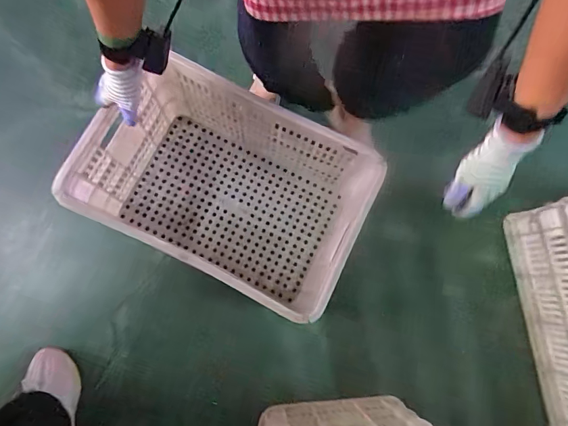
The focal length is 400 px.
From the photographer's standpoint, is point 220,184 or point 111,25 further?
point 220,184

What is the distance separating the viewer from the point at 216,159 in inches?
41.92

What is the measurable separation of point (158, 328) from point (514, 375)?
92.9 centimetres

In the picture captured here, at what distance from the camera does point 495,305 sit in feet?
3.560

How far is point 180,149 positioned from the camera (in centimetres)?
106.5

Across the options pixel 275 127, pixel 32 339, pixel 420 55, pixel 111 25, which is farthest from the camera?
pixel 32 339

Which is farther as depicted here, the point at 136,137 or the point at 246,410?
the point at 246,410

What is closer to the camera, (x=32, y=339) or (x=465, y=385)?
(x=32, y=339)

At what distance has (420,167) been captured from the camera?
1158 mm

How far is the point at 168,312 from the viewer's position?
106.0cm

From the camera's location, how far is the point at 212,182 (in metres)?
1.047

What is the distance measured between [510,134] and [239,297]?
0.840 meters

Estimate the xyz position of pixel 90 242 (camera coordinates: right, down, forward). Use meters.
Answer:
(-0.518, 0.079, 1.070)

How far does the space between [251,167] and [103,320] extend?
537 millimetres

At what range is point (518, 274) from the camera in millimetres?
1061

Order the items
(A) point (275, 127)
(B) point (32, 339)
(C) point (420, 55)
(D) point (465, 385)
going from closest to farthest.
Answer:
(C) point (420, 55)
(A) point (275, 127)
(B) point (32, 339)
(D) point (465, 385)

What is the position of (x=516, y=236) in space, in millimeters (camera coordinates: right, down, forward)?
(611, 61, 1053)

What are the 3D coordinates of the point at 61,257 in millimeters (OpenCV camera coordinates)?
(-579, 115, 1040)

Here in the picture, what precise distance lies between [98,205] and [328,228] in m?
0.556

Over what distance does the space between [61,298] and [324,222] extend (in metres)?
0.693

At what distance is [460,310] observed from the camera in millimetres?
1102

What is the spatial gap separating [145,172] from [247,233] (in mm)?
310

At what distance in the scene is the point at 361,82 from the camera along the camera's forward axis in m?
0.797
